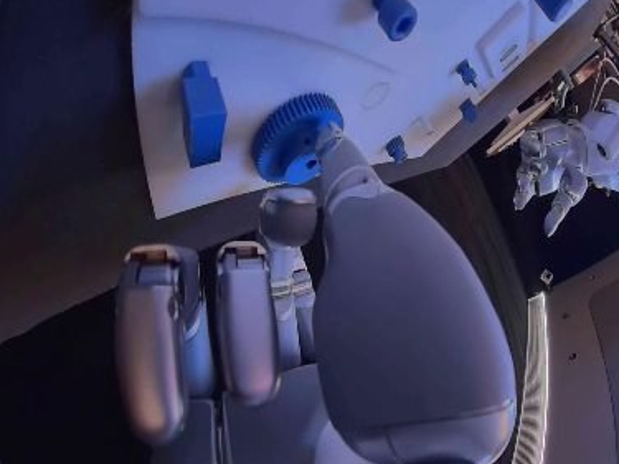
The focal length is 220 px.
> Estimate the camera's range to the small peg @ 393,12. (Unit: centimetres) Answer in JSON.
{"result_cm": 6.0}
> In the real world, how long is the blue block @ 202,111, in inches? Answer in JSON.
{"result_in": 1.2}
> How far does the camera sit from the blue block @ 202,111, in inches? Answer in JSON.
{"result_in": 2.3}
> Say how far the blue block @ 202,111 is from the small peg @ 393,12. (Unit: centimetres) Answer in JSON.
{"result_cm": 6.8}
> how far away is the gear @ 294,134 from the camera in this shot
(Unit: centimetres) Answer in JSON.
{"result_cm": 11.7}
